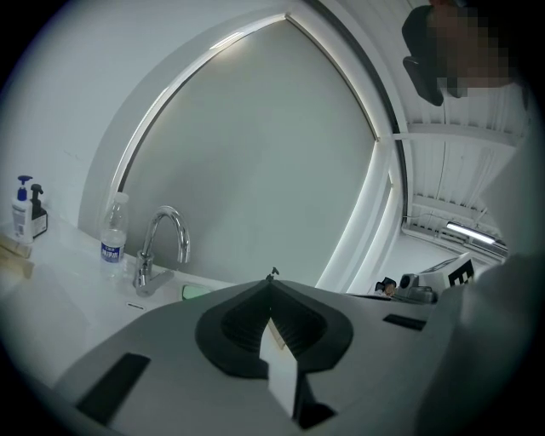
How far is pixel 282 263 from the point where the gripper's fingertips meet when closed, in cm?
76.2

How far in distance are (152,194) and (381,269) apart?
11.123 feet

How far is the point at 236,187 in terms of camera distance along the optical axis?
0.565 meters

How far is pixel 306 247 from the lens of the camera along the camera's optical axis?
0.910 metres

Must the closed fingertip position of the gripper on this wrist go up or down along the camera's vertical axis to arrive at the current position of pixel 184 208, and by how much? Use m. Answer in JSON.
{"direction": "up", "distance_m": 0.093}

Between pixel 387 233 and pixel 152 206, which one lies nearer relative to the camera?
pixel 152 206

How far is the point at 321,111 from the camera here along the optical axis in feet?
2.245

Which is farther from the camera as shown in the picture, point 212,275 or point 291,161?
point 291,161

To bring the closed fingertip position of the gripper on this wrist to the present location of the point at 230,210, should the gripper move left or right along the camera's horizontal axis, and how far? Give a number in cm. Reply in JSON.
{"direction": "left", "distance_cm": 19.7}

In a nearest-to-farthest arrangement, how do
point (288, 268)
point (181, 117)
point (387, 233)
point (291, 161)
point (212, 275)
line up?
point (181, 117)
point (212, 275)
point (291, 161)
point (288, 268)
point (387, 233)

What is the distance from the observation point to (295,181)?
0.715 meters

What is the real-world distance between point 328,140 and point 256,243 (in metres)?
0.827

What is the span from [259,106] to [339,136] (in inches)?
25.80

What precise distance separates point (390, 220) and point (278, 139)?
212.8 cm

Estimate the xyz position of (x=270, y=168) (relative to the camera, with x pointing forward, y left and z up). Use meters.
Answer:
(0.622, 0.005, 0.250)

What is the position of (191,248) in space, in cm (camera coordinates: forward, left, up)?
(52.6, 36.7, -14.0)

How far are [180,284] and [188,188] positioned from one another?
1.189 feet

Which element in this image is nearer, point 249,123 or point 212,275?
point 249,123

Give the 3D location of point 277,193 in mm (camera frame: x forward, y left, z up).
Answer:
(677, -31, 128)

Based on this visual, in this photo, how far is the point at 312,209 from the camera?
33.00 inches

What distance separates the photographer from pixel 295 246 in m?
0.848

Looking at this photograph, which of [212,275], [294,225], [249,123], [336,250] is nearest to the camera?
[249,123]

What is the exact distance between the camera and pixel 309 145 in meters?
0.703

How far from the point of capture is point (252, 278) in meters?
0.737

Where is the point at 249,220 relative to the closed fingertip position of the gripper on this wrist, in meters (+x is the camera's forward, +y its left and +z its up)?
(0.528, 0.115, 0.041)

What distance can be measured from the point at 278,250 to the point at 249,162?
52.9 cm

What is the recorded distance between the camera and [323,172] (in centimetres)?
80.8
